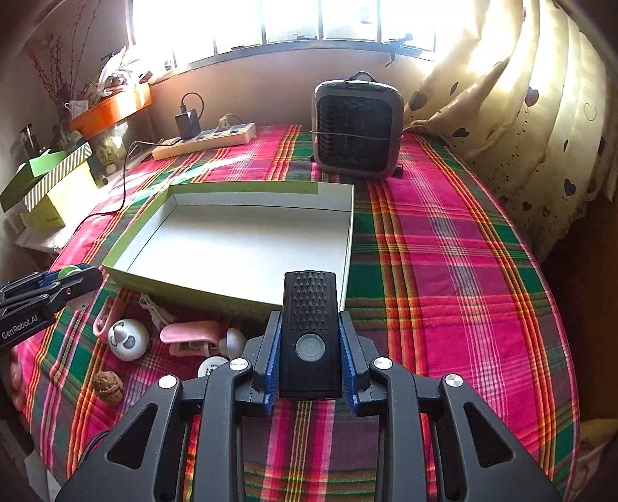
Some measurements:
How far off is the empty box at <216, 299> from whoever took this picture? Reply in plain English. It's roughly 15.8 cm from the lens.
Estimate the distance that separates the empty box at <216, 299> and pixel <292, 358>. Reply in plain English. About 8.6 cm apart.
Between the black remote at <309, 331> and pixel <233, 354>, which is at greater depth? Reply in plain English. Pixel <233, 354> is further.
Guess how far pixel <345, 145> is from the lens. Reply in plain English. 27.4 cm or so.
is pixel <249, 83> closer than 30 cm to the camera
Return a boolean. False
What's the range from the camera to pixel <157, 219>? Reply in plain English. 25.8 cm from the camera.
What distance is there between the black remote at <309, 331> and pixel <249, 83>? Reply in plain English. roughly 62.4 cm
